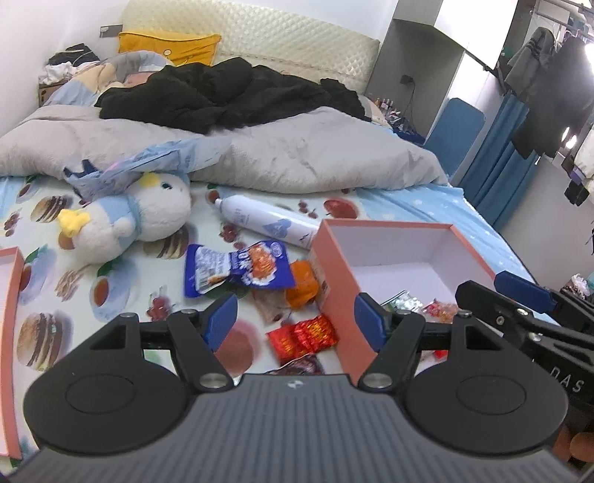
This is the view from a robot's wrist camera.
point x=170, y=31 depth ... 1266 mm.
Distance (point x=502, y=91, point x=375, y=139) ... 1955 mm.
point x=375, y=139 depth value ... 865 mm.
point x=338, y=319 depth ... 381 mm.
